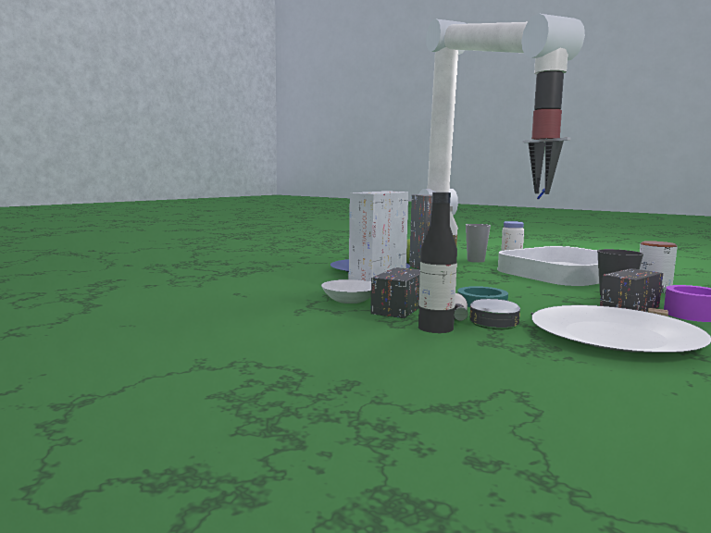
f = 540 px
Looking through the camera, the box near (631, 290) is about 101.4 centimetres away.
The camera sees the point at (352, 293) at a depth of 105.2 centimetres.
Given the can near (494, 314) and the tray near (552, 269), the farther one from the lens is the tray.
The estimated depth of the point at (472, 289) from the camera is 114.1 centimetres.
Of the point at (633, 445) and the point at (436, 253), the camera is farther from the point at (436, 253).
